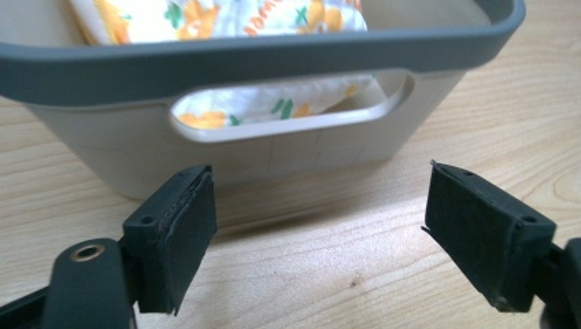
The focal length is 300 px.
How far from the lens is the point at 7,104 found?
0.168 metres

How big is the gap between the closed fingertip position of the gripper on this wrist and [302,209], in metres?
0.045

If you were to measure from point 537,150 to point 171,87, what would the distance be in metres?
0.233

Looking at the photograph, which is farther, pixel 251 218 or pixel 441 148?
pixel 441 148

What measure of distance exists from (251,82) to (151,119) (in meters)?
0.034

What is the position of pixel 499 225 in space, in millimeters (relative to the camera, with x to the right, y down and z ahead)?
(49, 14, 69)

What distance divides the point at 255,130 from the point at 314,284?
75 millimetres

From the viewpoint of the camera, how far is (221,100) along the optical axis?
120 mm

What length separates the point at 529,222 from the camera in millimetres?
64

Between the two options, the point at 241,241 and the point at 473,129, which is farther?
the point at 473,129

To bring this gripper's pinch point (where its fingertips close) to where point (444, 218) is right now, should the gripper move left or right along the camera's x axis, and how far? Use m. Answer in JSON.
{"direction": "right", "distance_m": 0.037}

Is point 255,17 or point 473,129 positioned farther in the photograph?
point 473,129

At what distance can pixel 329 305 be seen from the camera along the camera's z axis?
131 millimetres

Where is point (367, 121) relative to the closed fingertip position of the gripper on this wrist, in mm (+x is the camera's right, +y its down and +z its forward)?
(23, -26, 13)

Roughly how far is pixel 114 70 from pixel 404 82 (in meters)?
0.097

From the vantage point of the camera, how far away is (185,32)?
0.506 feet

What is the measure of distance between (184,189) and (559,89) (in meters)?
0.304

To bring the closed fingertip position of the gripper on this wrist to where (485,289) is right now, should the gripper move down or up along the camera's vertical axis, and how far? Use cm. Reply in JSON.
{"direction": "down", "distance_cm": 2.4}

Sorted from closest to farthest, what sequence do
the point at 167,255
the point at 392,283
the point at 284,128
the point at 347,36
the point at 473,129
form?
the point at 167,255 → the point at 347,36 → the point at 284,128 → the point at 392,283 → the point at 473,129

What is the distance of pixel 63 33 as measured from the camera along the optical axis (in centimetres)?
13.2

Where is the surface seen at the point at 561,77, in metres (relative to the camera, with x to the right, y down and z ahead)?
(0.230, -0.074, 0.252)

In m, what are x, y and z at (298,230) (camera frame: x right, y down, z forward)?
(0.004, 0.033, 0.148)

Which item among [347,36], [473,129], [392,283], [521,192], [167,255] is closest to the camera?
[167,255]

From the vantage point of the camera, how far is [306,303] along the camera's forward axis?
0.427 feet

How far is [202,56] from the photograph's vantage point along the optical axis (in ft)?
0.254

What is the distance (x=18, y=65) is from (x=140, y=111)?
28 millimetres

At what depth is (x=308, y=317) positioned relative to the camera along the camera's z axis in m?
0.127
